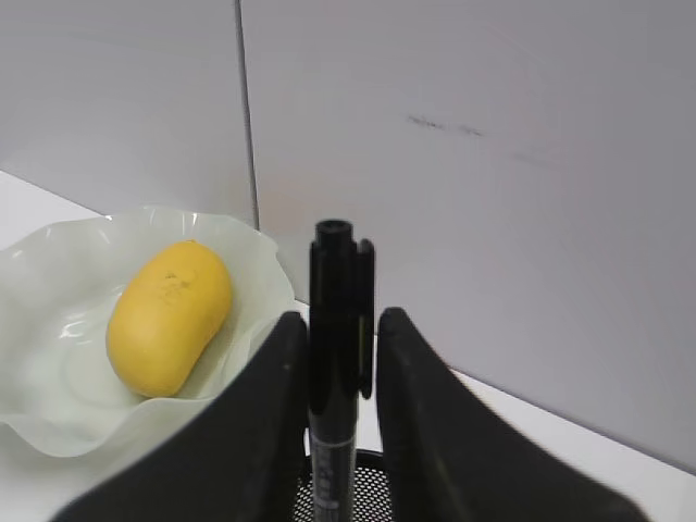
(1) How far does the point at (275, 263) lie from the point of view of this shot, in cm?
Solution: 38.0 cm.
(2) Distance, the point at (635, 345) to the point at (285, 200), in cm?
Solution: 23.1 cm.
(3) The point at (443, 449) or the point at (480, 123): which one is farther away from the camera?
Solution: The point at (480, 123).
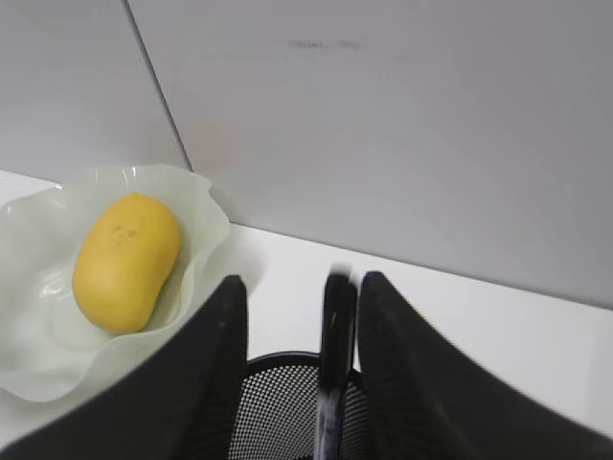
(4) How far does the point at (217, 445) lie from the point of view of this shot, in cm?
Solution: 8.9 cm.
(5) Distance, the point at (288, 316) to the point at (370, 100), in cm?
Solution: 15.2 cm.
(6) The point at (36, 239) or the point at (420, 218): which one is farther away from the camera?
Solution: The point at (36, 239).
